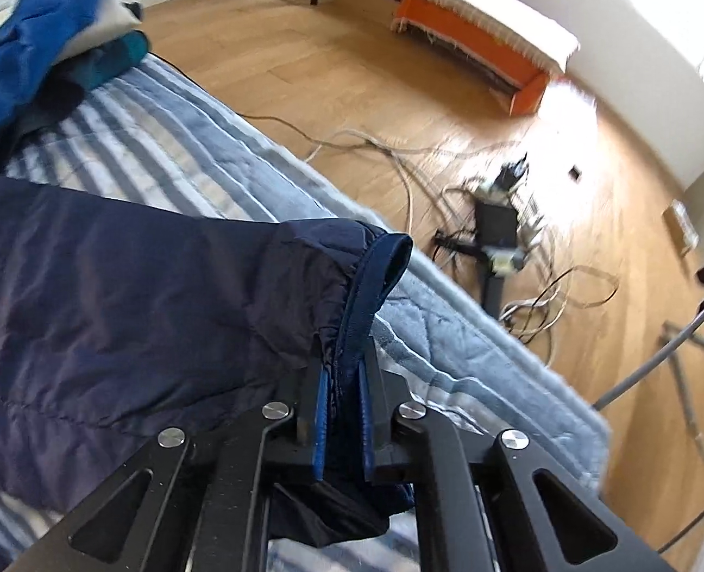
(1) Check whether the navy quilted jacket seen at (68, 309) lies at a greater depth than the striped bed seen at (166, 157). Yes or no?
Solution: no
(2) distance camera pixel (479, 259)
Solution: 624mm
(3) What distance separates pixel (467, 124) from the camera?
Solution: 903mm
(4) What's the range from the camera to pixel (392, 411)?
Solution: 80mm
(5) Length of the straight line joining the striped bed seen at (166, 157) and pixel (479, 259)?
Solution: 568mm
